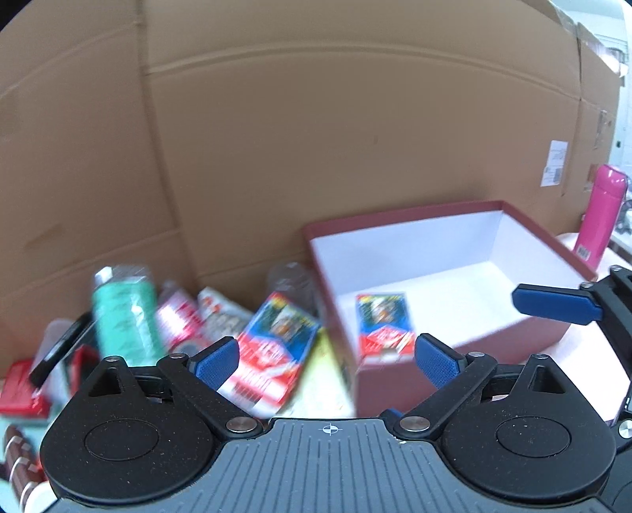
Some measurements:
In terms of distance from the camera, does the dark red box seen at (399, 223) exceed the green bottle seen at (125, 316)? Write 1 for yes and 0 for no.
1
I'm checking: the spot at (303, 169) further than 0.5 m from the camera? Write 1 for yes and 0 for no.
0
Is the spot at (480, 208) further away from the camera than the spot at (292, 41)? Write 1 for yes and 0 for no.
1
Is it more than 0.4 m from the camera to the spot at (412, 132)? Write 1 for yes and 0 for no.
0
